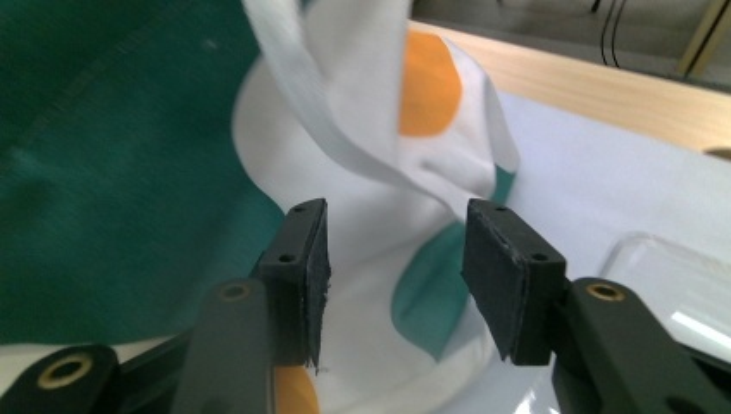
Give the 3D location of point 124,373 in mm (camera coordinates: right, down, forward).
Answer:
(-38, 27, 59)

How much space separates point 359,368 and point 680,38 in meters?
1.787

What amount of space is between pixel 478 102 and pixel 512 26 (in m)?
1.680

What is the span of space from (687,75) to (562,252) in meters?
1.454

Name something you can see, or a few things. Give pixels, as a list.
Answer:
- bag cloth (130, 173)

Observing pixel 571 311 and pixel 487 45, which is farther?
pixel 487 45

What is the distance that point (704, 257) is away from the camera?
21.3cm

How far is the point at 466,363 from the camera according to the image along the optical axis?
7.80 inches

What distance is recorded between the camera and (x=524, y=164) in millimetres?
278

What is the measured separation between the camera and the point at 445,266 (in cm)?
19.8

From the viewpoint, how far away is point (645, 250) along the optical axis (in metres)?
0.222

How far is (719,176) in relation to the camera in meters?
0.242

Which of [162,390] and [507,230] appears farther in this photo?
[507,230]

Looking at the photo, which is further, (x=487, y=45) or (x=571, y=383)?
(x=487, y=45)

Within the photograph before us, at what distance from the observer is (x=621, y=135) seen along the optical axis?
0.279 metres

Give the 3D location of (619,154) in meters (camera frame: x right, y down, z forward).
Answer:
(0.184, -0.037, 0.268)

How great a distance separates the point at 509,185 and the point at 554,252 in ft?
0.600

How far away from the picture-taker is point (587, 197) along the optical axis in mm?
251
